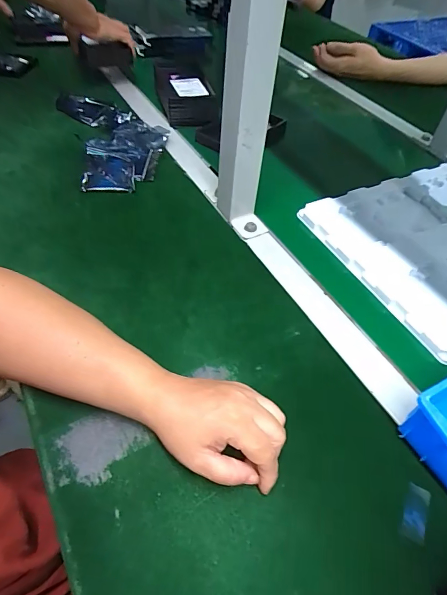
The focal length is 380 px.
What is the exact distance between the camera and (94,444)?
324mm

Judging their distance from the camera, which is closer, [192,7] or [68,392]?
[68,392]

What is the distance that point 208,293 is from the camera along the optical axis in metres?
0.44

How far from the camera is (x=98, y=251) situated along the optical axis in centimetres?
47.4

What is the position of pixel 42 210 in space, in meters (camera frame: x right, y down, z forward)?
(-0.243, -0.116, 0.506)

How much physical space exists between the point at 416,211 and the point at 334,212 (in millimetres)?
129

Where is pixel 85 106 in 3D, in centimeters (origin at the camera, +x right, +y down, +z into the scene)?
(-26.3, -36.6, 72.2)

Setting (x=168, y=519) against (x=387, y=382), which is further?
(x=387, y=382)

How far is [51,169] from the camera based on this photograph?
579mm

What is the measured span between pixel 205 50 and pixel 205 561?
108.9 centimetres

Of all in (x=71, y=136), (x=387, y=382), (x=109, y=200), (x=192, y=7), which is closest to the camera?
(x=387, y=382)

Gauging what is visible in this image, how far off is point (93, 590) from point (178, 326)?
0.23 meters

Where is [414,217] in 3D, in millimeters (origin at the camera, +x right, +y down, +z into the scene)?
(284, -120, 564)

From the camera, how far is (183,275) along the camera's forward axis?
453mm

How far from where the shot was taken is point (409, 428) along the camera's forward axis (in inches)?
13.12

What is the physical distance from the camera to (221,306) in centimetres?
43.1

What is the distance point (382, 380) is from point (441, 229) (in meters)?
0.28

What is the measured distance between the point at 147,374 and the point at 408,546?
0.25 m

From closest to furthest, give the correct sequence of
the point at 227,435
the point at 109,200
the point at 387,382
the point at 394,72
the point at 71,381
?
1. the point at 227,435
2. the point at 71,381
3. the point at 387,382
4. the point at 109,200
5. the point at 394,72

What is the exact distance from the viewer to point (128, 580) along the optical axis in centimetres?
26.6

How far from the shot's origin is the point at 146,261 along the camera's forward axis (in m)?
0.47

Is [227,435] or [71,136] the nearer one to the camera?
[227,435]

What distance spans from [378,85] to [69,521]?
41.63 inches
